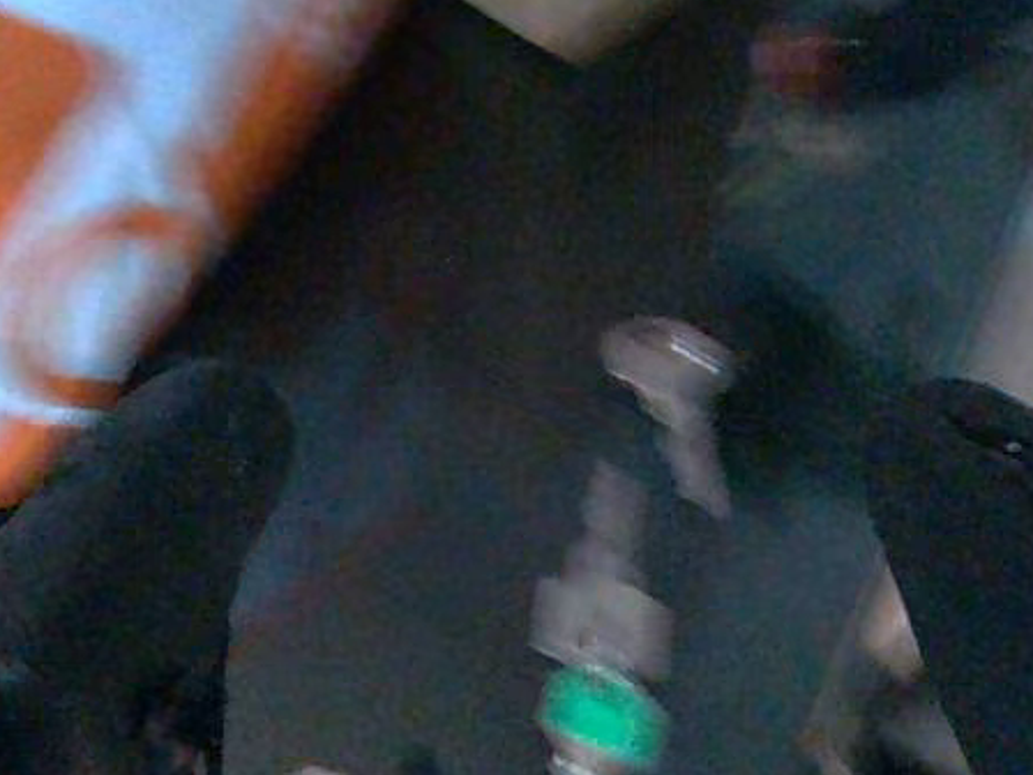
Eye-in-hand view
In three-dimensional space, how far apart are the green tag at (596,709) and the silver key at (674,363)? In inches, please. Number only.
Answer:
3.8
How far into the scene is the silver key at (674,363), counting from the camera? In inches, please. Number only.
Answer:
10.5
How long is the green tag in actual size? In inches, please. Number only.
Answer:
1.1
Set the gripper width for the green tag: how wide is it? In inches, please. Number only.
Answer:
0.7
